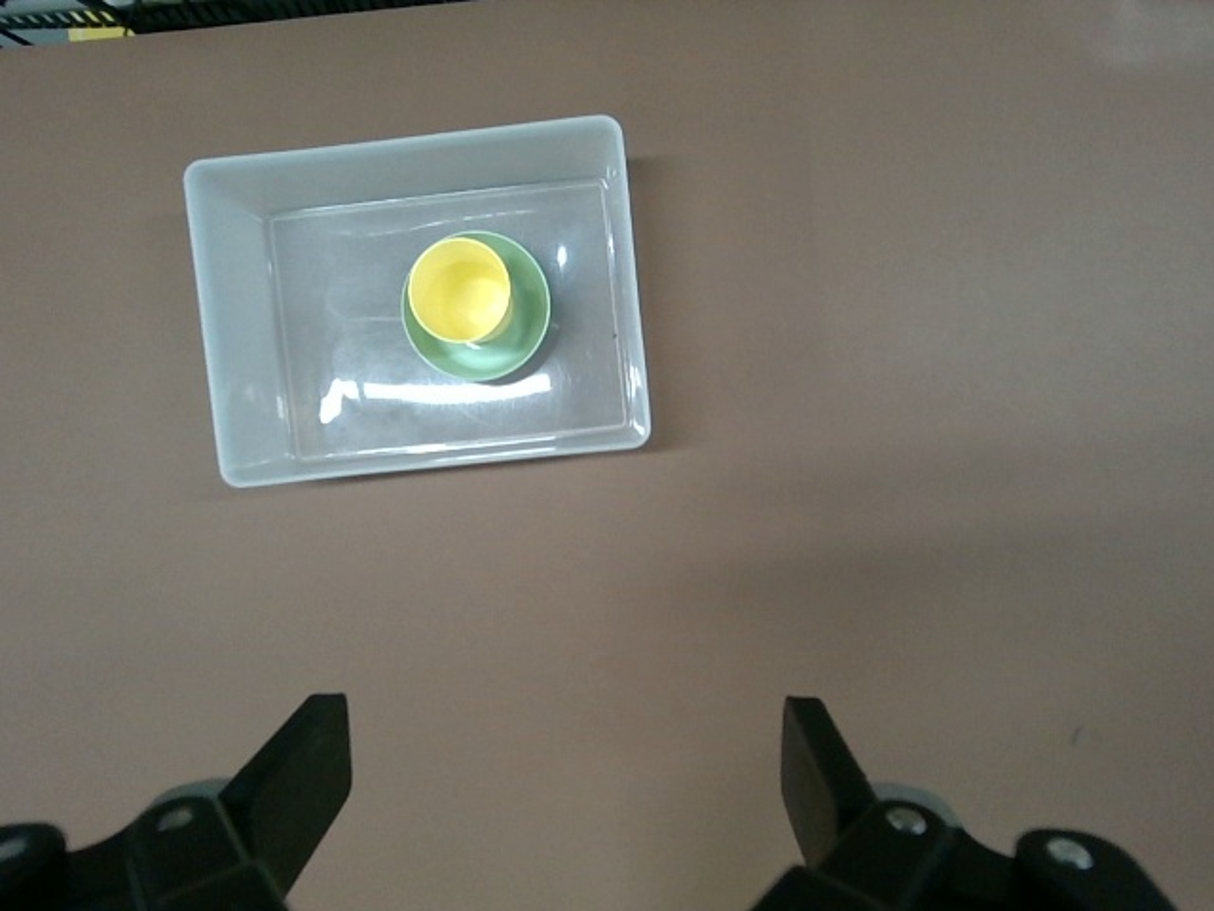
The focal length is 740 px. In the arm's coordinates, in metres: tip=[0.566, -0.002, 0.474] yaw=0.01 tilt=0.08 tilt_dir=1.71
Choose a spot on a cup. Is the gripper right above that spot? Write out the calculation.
Cup: at (458, 289)
Where the gripper would land: (608, 528)
Error right in the picture ≈ -0.107 m
Error up in the picture ≈ 0.191 m
Picture right, in the arm's axes = (cos(yaw), sin(yaw)) = (cos(0.01), sin(0.01)) = (1.000, 0.010)
Picture up, in the arm's axes = (-sin(yaw), cos(yaw)) = (-0.010, 1.000)
Move = error right × picture right + error up × picture up = -0.107 × (1.000, 0.010) + 0.191 × (-0.010, 1.000) = (-0.109, 0.190) m
New position = tip + move = (0.566, -0.002) + (-0.109, 0.190) = (0.457, 0.188) m
Length of the move = √((-0.109)² + 0.190²) = 0.219 m
Lined up (within 0.02 m)? 0.219 ≥ 0.02, so no
